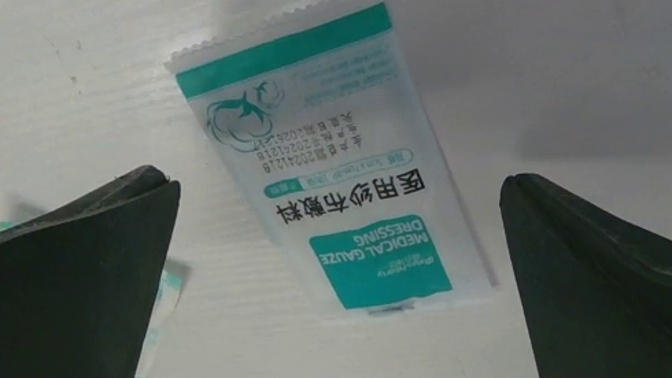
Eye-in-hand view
Please estimate how far the white dressing pouch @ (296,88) lies ahead of the gripper tips along its pointing axis.
around 23 mm
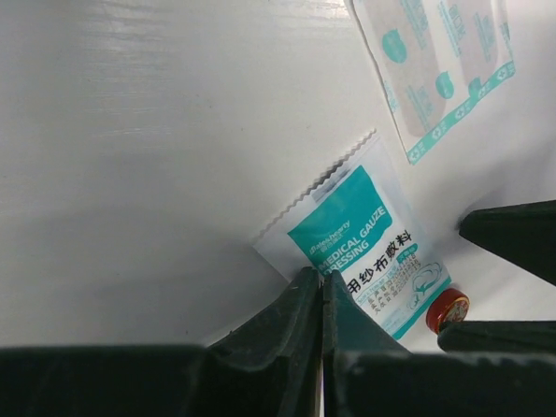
Please estimate how far the gauze dressing packet @ (436,39) lies ahead of the gripper tips along its pointing axis.
around 62 mm
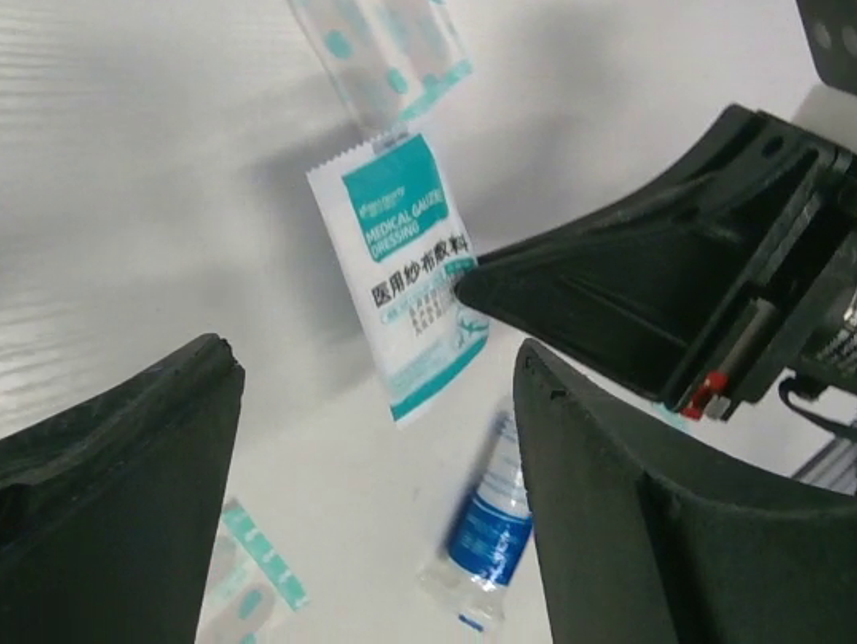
Please estimate how far the gauze dressing packet @ (383,196) lies ahead of the gripper tips along its pointing axis.
around 77 mm
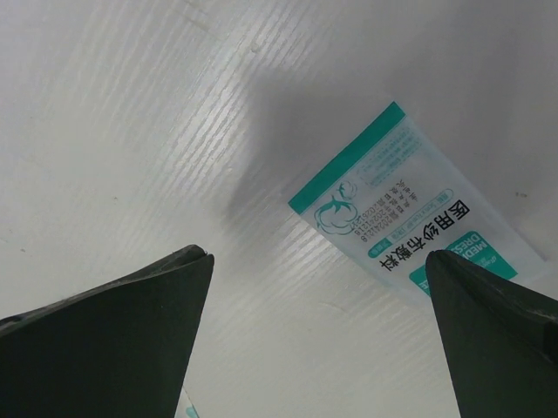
Please estimate how far the white dressing pouch lies ahead of the gripper tips along its pointing axis.
around 20 mm
